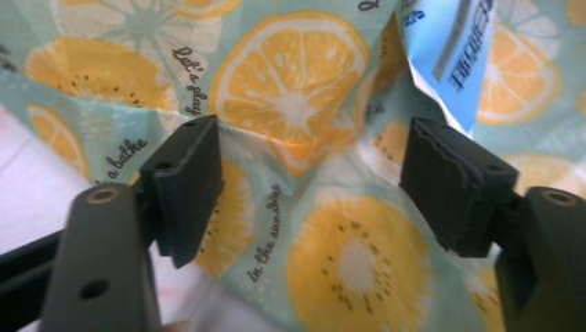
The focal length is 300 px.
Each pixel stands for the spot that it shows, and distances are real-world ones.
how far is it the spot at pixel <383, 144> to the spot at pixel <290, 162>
Just about 35 mm.

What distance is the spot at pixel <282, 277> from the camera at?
105 mm from the camera.

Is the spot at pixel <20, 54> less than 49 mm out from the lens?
no

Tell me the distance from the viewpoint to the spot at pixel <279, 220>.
Looks like 102 mm.

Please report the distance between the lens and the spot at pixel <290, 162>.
The depth is 105 mm.

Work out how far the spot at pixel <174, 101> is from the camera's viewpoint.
The camera is 110 mm from the spot at pixel <174, 101>.

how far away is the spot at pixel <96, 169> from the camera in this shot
Close to 104 mm.

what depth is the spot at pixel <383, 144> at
Roughly 111 mm from the viewpoint.

